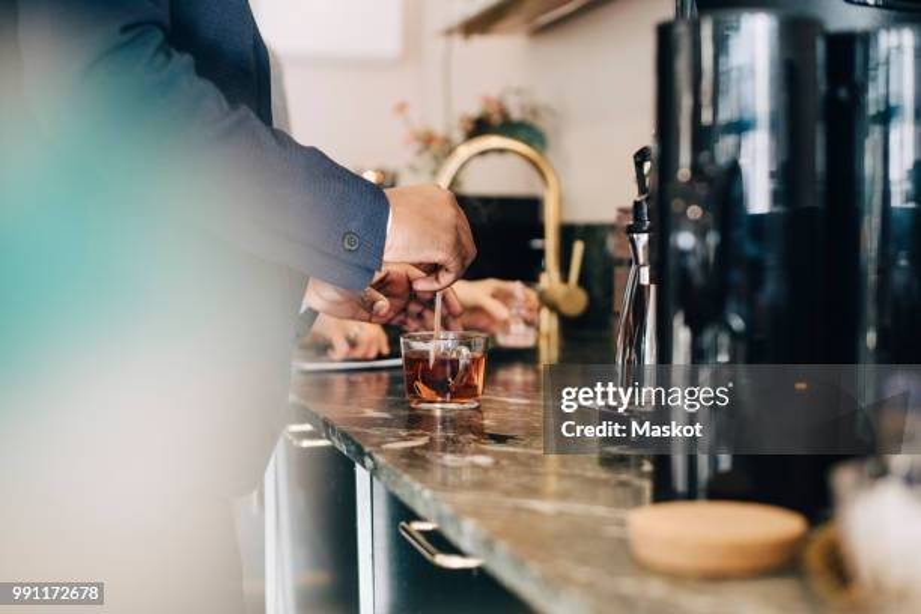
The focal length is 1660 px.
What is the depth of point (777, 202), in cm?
120.0
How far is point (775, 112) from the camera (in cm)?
119.4
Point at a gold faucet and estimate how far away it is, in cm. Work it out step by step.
Location: (553, 221)
Opposite edges: (489, 134), (556, 360)
Apparent size = √((556 - 489)² + (360 - 134)²) = 236 px
True size ≈ 32.1 cm
Depth = focal length · true size / apparent size = 1660 · 32.1 / 236 = 225.8 cm
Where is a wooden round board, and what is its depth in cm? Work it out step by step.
Location: (714, 538)
Opposite edges: (628, 538), (802, 538)
Apparent size = 802 - 628 = 174 px
True size ≈ 11.7 cm
Depth = focal length · true size / apparent size = 1660 · 11.7 / 174 = 111.6 cm
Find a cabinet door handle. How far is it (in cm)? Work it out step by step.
Location: (431, 550)
Opposite edges: (401, 524), (476, 568)
Apparent size = √((476 - 401)² + (568 - 524)²) = 87 px
True size ≈ 7.9 cm
Depth = focal length · true size / apparent size = 1660 · 7.9 / 87 = 150.7 cm
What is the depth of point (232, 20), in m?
1.55
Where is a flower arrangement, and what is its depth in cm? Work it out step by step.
Location: (474, 125)
Opposite edges: (407, 143), (550, 110)
Apparent size = √((550 - 407)² + (143 - 110)²) = 147 px
True size ≈ 28.1 cm
Depth = focal length · true size / apparent size = 1660 · 28.1 / 147 = 317.3 cm
